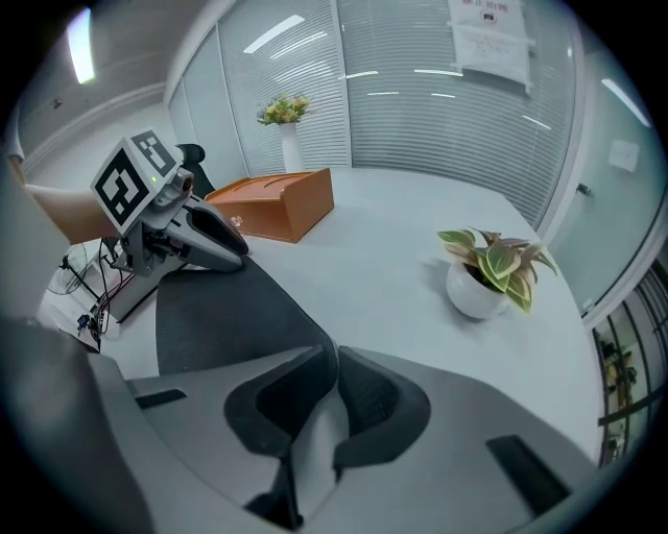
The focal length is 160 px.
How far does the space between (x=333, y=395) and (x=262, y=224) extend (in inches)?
9.56

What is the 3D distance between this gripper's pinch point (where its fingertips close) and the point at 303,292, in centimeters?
6.6

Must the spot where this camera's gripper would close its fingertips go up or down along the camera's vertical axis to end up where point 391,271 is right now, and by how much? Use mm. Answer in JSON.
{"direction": "up", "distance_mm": 50}

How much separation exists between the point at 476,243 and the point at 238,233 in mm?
282

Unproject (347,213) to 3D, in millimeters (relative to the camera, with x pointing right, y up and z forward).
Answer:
(31, 106, 291)

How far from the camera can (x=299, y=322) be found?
13.6cm

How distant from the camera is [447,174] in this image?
0.597 meters

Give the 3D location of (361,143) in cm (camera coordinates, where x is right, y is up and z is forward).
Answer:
(16.6, 67.7, 70.9)

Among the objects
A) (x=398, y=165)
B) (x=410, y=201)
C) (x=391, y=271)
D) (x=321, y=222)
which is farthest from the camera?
(x=398, y=165)

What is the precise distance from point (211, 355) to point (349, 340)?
132 mm

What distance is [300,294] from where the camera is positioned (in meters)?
0.161

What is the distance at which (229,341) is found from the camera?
4.99 inches

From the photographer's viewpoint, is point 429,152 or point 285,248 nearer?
point 285,248

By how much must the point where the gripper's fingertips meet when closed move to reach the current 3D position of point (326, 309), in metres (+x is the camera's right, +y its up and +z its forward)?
(0.003, 0.015, 0.038)

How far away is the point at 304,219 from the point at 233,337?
185mm

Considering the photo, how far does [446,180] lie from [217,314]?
72.3 cm

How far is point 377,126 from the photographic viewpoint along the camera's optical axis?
24.24 inches

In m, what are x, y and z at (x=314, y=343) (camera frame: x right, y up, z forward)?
(-0.014, -0.064, 0.126)

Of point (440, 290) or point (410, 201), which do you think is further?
point (410, 201)

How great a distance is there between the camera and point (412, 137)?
0.571 meters

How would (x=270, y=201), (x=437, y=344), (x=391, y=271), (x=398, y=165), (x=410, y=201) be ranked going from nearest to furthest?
1. (x=437, y=344)
2. (x=391, y=271)
3. (x=270, y=201)
4. (x=410, y=201)
5. (x=398, y=165)

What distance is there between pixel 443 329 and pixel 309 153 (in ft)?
3.654

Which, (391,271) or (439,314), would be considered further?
(391,271)

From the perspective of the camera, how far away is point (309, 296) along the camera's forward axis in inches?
6.21

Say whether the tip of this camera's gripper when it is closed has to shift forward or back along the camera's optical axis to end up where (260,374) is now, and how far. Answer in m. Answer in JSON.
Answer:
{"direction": "back", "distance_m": 0.044}

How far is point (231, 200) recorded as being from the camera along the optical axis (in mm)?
235

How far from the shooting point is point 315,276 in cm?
17.7
